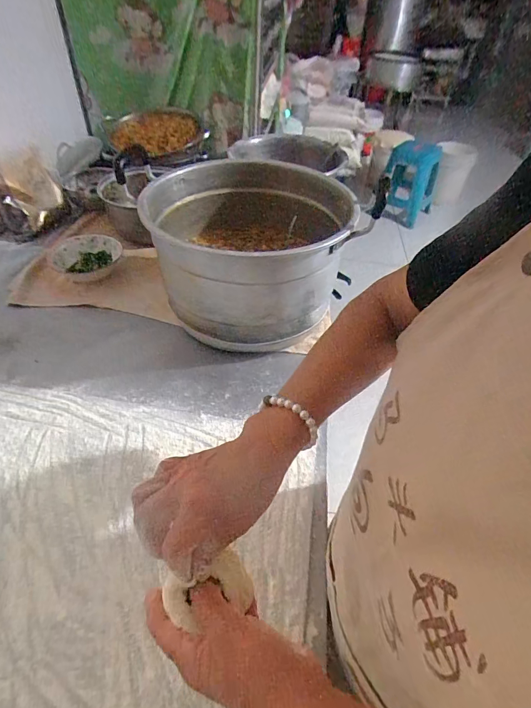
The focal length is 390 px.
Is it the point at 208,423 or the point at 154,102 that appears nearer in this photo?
the point at 208,423

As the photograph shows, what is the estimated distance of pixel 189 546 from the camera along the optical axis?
275 mm

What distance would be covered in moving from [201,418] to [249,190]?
0.454 m

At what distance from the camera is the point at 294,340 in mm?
711

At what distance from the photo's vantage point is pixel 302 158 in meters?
1.208

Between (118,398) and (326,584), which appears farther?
(118,398)

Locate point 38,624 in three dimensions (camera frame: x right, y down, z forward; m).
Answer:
(-0.236, 0.282, 0.408)

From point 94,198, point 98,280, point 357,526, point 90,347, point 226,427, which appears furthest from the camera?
point 94,198

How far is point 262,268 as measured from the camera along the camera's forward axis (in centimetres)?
54.9

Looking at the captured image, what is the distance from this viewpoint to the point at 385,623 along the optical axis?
266mm

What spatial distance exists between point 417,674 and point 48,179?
1093 mm

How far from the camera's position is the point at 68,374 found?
0.656 m

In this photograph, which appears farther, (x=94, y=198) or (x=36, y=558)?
(x=94, y=198)

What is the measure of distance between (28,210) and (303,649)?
984 millimetres

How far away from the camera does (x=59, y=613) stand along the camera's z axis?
0.415 m

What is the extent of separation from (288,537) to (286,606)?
0.242 feet

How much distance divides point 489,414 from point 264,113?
134.5 cm

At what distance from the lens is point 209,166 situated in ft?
2.420

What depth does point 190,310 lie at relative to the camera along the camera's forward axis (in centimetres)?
65.5

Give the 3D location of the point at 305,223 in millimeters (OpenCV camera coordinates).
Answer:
(82, -266, 797)

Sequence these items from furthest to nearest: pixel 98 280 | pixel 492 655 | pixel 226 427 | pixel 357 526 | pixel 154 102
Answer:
pixel 154 102, pixel 98 280, pixel 226 427, pixel 357 526, pixel 492 655

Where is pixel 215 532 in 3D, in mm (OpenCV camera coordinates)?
(-36, 128, 282)
